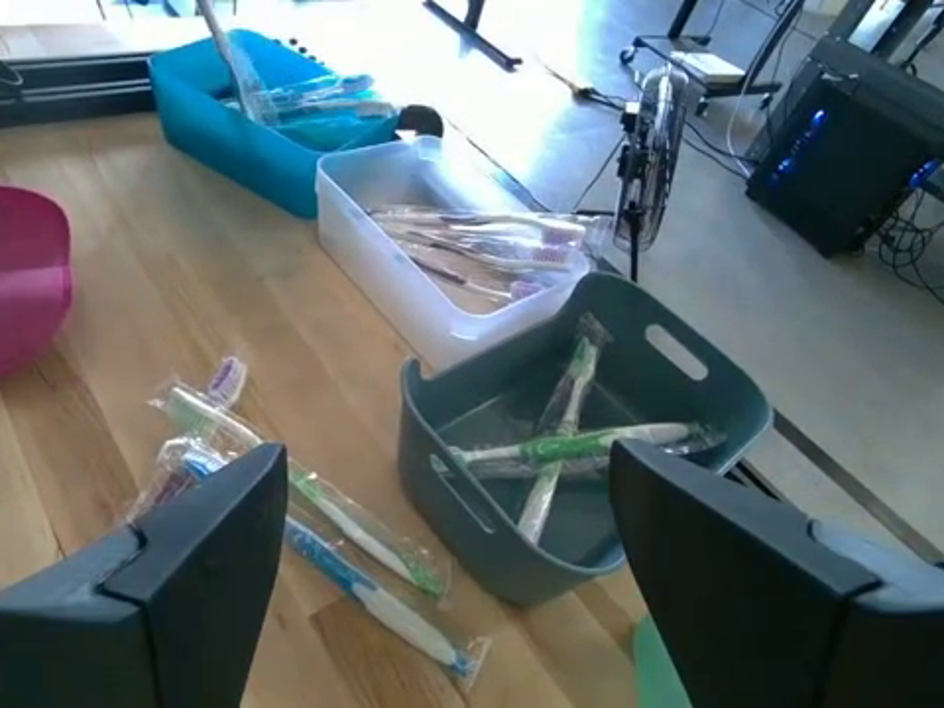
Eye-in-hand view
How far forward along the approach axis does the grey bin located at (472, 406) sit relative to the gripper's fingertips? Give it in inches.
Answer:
10.9
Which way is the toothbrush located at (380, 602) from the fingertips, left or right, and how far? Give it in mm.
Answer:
left 21
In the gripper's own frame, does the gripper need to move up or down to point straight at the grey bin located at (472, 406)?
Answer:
down
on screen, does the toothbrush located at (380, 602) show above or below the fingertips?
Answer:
below
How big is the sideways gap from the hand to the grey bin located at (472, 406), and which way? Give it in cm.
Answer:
right 3.6
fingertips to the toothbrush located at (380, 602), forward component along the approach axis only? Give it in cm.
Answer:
15.5
